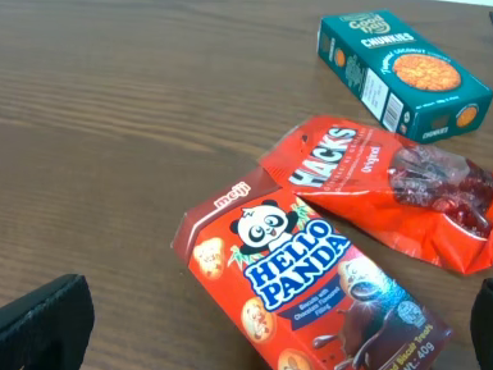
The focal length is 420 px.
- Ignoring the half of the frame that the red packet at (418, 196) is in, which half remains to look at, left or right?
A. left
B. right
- A
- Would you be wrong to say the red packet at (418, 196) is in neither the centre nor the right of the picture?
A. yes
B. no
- A
